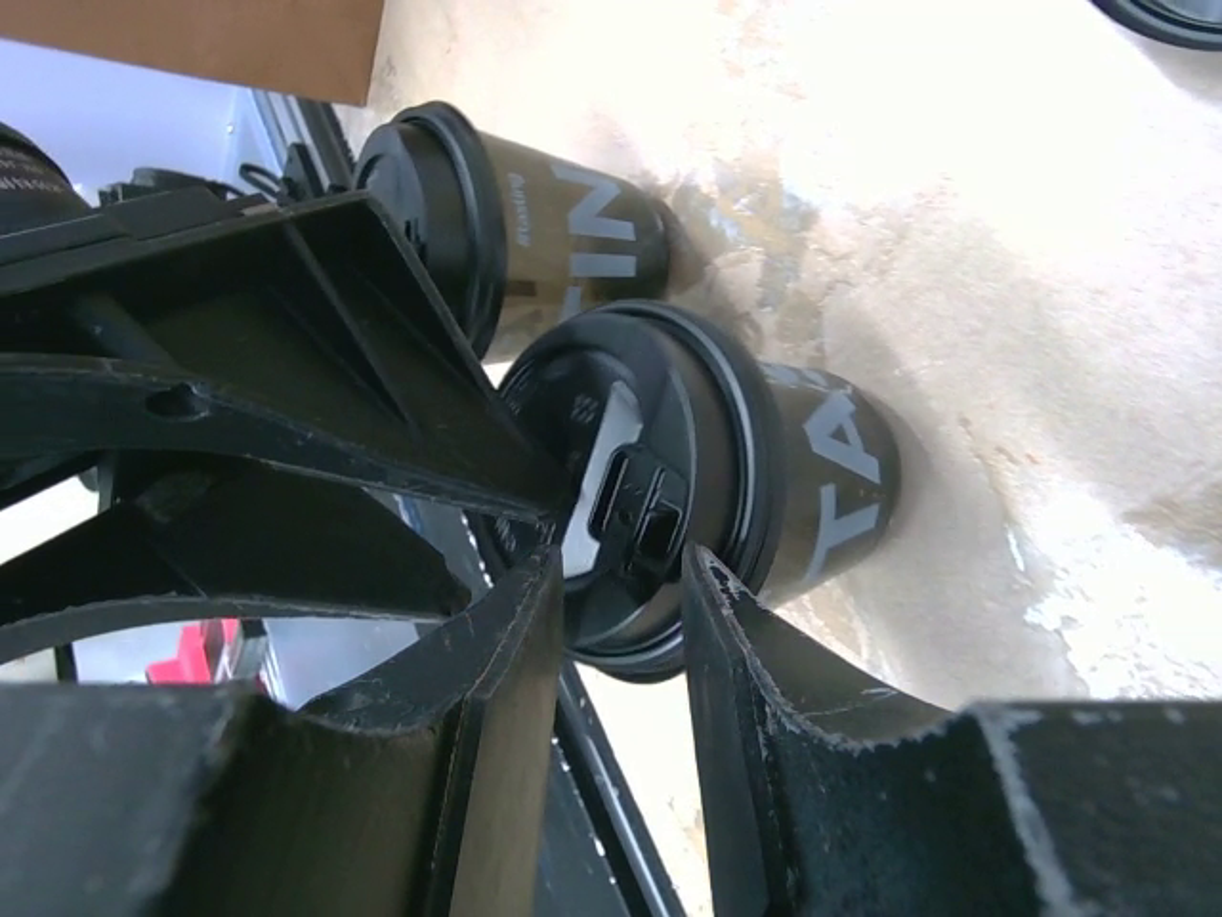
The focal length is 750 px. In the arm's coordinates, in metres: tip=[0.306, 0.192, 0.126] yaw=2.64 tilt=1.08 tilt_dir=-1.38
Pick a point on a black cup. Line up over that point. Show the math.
Black cup: pixel (527, 237)
Going straight down, the gripper lands at: (780, 526)
Offset right in the picture ≈ -0.095 m
Offset up in the picture ≈ 0.079 m
Picture right, in the arm's axes = (cos(yaw), sin(yaw)) = (cos(2.64), sin(2.64)) = (-0.877, 0.481)
Picture up, in the arm's axes = (-sin(yaw), cos(yaw)) = (-0.481, -0.877)
Move = offset right × picture right + offset up × picture up = -0.095 × (-0.877, 0.481) + 0.079 × (-0.481, -0.877) = (0.045, -0.115) m
Goal = tip + move = (0.306, 0.192) + (0.045, -0.115) = (0.351, 0.077) m
Length of the move = √(0.045² + (-0.115)²) = 0.123 m
Lined up before the move (within 0.02 m)? 0.123 ≥ 0.02, so no
